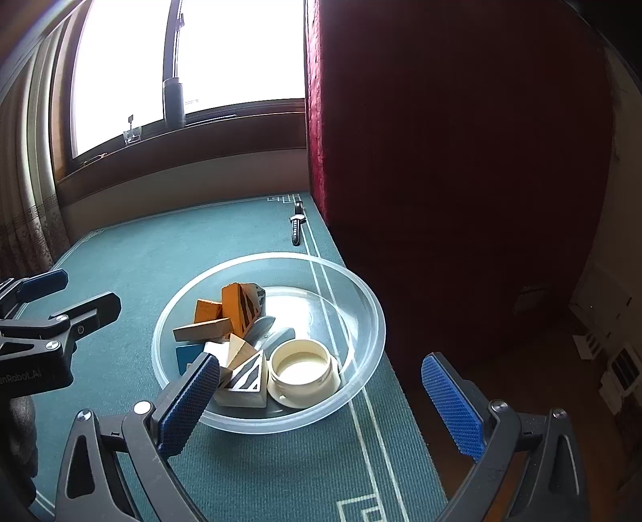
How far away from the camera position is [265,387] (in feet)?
0.61

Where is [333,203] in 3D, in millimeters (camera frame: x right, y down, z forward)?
(22, -159, 483)

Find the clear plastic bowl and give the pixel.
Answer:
(361,305)

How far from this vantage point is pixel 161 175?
23.29 inches

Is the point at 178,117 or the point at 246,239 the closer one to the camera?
the point at 246,239

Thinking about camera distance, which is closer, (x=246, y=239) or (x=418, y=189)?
(x=246, y=239)

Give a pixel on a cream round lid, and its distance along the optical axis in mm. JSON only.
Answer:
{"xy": [302, 372], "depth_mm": 198}

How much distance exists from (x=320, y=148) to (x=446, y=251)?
398mm

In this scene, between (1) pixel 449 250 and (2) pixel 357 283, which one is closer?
(2) pixel 357 283

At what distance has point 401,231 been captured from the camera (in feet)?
1.74

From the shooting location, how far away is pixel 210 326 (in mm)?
208

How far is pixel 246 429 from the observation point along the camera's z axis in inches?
5.46

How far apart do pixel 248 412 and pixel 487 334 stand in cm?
99.6

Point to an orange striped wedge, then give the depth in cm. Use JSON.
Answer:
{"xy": [240, 307], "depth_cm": 23.5}

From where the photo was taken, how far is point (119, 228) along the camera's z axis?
0.54 m

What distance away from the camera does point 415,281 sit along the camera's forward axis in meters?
0.61

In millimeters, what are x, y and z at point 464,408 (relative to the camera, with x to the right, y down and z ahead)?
(51, 45, 69)

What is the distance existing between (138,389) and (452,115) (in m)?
0.70

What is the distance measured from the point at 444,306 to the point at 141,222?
36.75 inches

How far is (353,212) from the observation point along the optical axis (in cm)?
49.4
